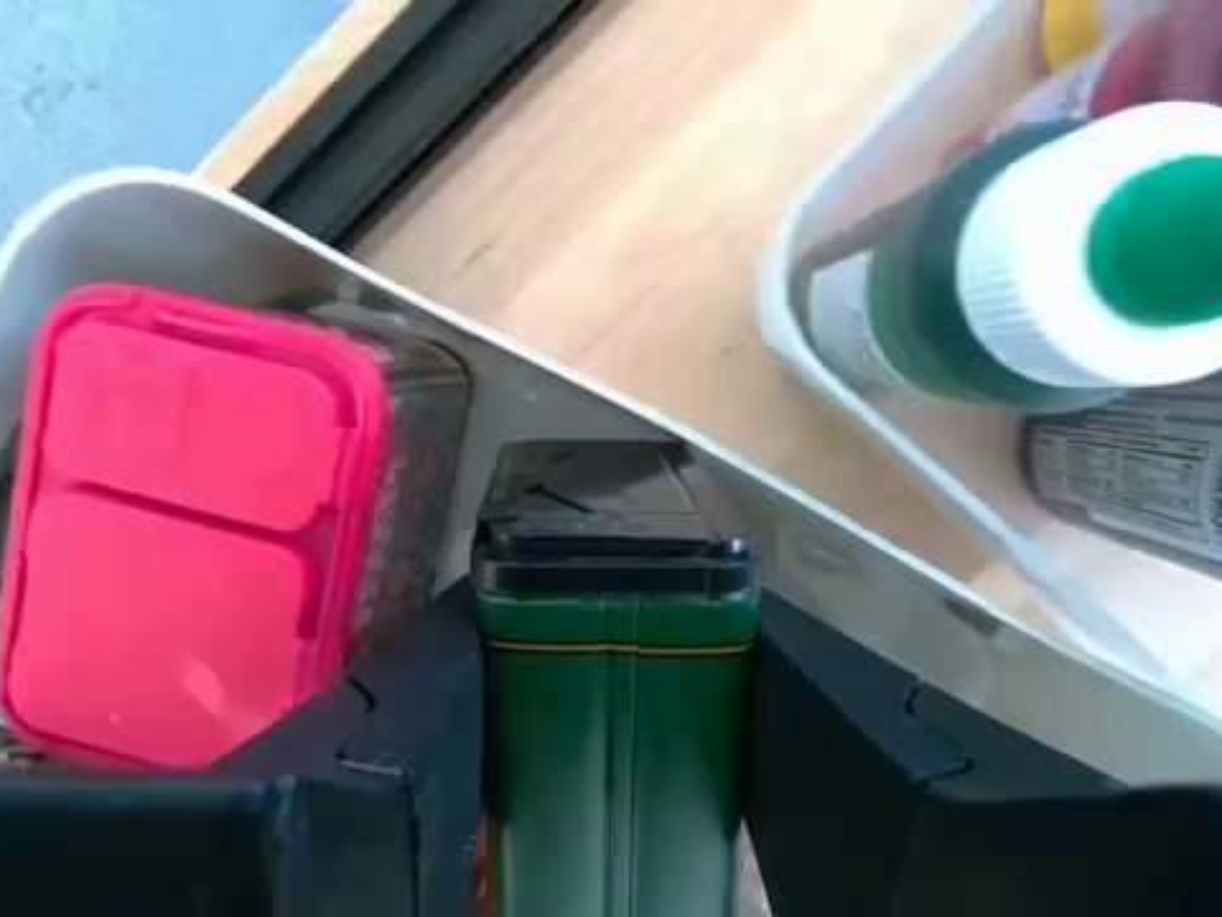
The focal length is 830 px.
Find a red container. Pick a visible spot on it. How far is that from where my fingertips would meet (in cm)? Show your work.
Where the fingertips would meet: at (600, 610), depth ≈ 11.0 cm
Red container: at (202, 444), depth ≈ 10.3 cm
Ahead = object depth - fingertip depth = 10.3 - 11.0 = -0.7 cm
Right of the fingertips ≈ -5.0 cm
Down from the fingertips ≈ -2.2 cm
Straight-line distance = √(ahead² + right² + down²) = √((-0.7)² + (-5.0)² + (-2.2)²) = 5.5 cm
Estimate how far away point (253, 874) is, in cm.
3.6
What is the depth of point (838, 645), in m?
0.082
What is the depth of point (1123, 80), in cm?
10.3
